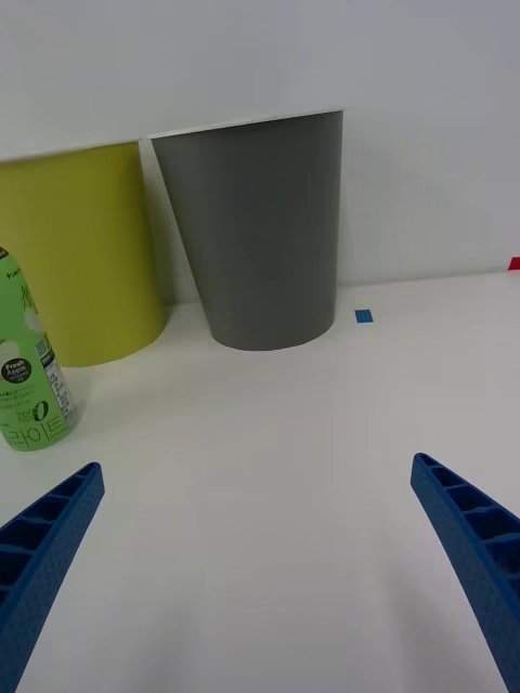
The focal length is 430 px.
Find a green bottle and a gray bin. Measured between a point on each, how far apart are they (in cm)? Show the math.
Green bottle: at (27, 369), depth ≈ 33.6 cm
Gray bin: at (264, 234), depth ≈ 40.5 cm
Difference in the image plane ≈ 22.7 cm
Depth difference = 40.5 - 33.6 = 6.9 cm
Distance = sqrt(difference in the image plane^2 + depth difference^2) = sqrt(22.7^2 + 6.9^2) = 23.7 cm
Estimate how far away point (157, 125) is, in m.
0.53
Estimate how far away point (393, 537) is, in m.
0.25
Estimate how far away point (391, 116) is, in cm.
51.0
